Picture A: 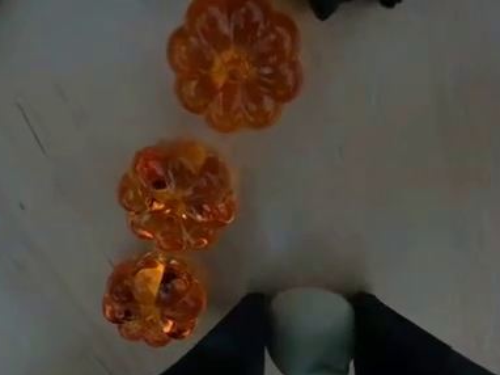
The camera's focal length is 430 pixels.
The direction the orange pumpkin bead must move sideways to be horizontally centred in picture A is right.
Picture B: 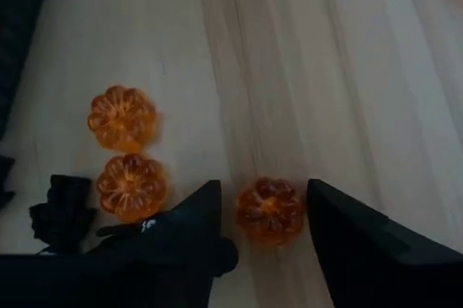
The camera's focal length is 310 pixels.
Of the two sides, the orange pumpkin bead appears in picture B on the left.
